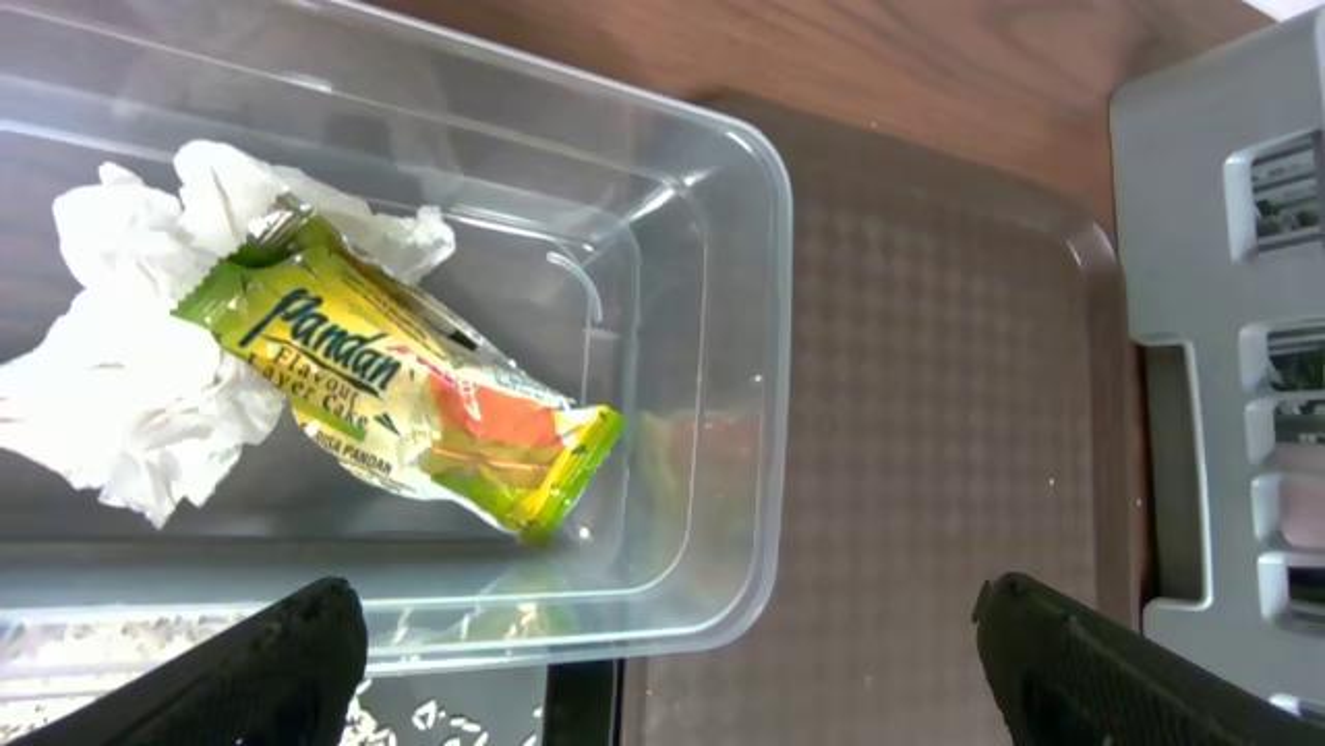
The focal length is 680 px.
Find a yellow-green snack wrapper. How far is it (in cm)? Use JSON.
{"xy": [417, 403], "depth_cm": 20.8}
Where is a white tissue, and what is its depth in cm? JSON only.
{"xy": [135, 407], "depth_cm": 17.8}
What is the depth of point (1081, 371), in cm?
38.4
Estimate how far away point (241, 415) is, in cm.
18.3
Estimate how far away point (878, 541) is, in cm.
31.0
